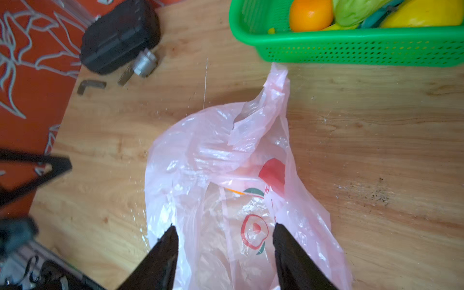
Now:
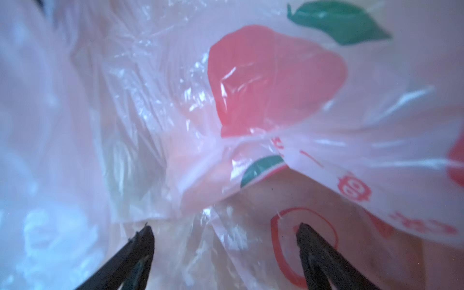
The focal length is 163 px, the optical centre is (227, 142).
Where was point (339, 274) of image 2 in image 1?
on the gripper
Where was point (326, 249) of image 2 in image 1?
on the gripper
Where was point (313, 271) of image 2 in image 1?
on the gripper
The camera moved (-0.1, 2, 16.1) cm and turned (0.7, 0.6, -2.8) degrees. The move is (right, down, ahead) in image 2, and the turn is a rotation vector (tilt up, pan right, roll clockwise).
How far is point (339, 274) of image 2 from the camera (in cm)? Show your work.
Match in image 1: it moves with the camera, so can't triangulate
Estimated depth ~ 6.4 cm
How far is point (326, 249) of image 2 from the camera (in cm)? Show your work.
Match in image 1: it moves with the camera, so can't triangulate
Estimated depth ~ 7.4 cm
